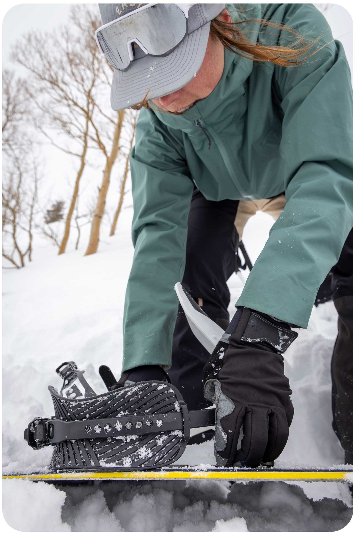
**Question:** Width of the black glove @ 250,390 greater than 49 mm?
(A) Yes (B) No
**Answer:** (A)

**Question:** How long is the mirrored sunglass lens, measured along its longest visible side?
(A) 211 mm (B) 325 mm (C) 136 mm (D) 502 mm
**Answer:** (C)

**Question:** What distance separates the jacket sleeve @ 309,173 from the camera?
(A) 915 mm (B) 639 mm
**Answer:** (B)

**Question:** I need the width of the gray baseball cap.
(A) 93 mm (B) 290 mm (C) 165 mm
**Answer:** (C)

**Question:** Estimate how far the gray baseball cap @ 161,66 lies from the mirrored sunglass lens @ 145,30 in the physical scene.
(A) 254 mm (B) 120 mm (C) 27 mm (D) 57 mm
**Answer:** (D)

